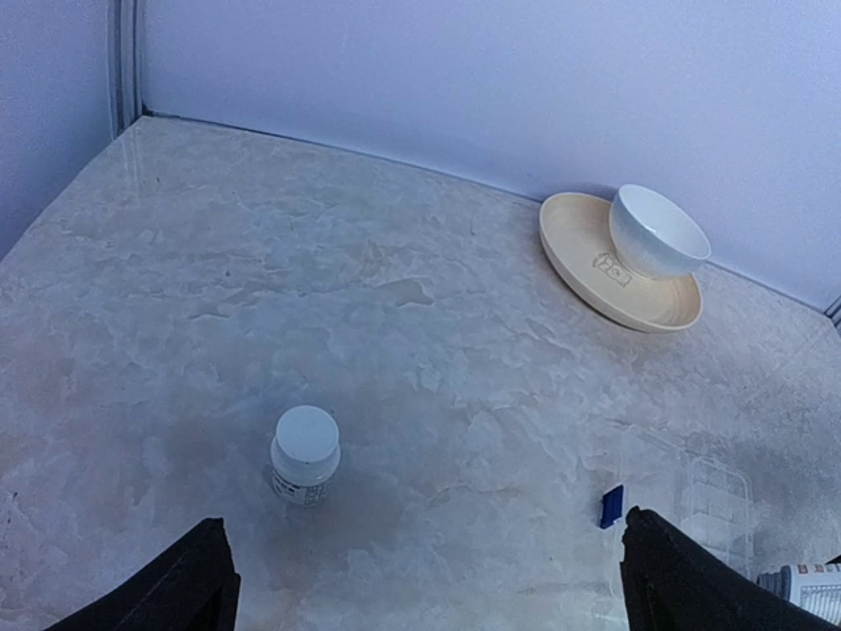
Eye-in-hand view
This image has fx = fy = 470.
How far should I advance the hand so its fingertips are level with the small white bottle at column 305, row 443? (Unit: cm) No need to be exact. Just the number. Answer: 9
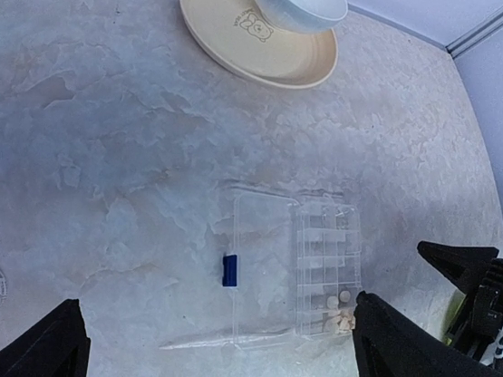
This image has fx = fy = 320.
How far should I advance the hand so its fingertips are level with the tan plate at column 224, row 19? (Unit: cm) No need to be exact. Just the number. Answer: 31
